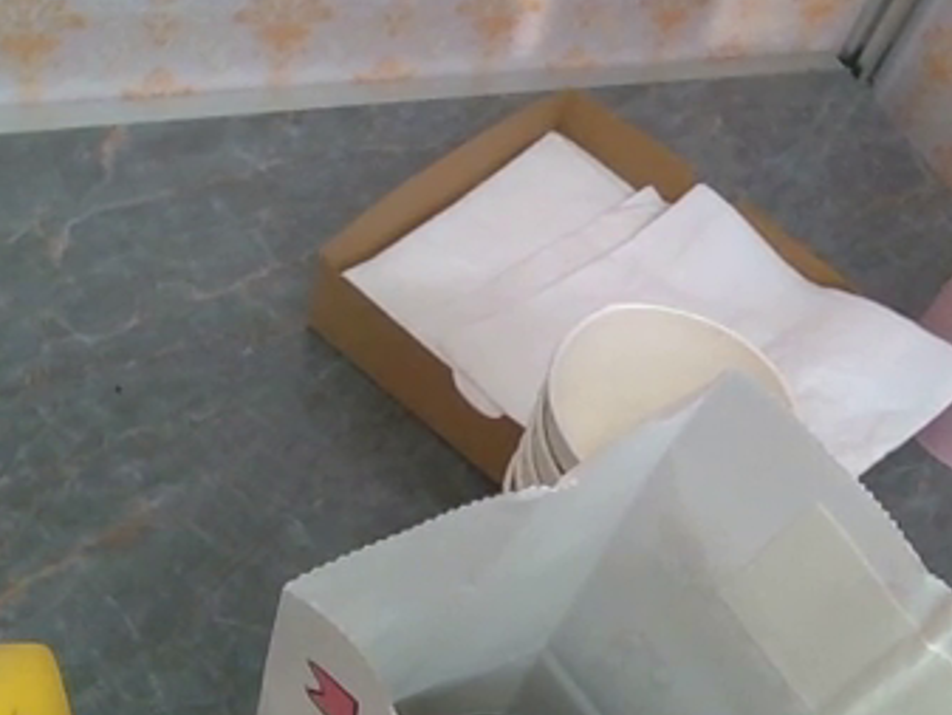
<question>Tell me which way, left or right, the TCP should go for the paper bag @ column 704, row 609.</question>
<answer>right</answer>
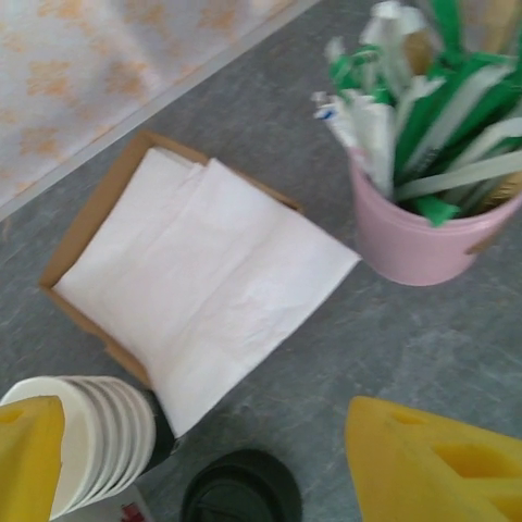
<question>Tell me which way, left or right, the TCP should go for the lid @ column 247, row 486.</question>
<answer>right</answer>
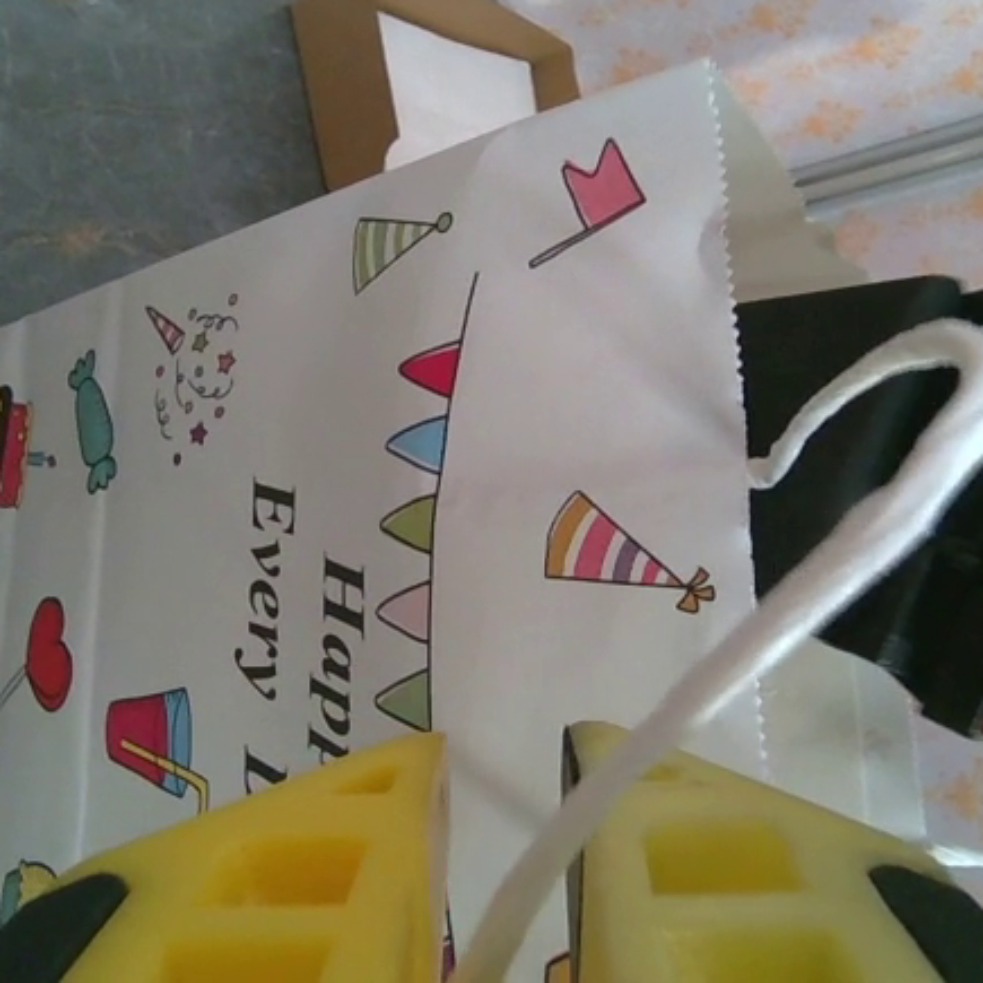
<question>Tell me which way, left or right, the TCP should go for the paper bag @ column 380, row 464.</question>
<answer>left</answer>
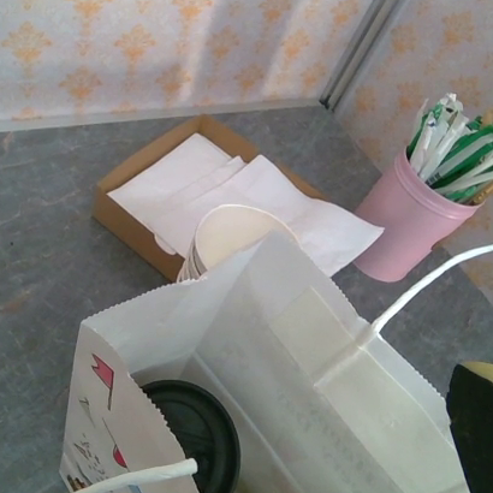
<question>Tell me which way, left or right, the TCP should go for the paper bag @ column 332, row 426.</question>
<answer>right</answer>
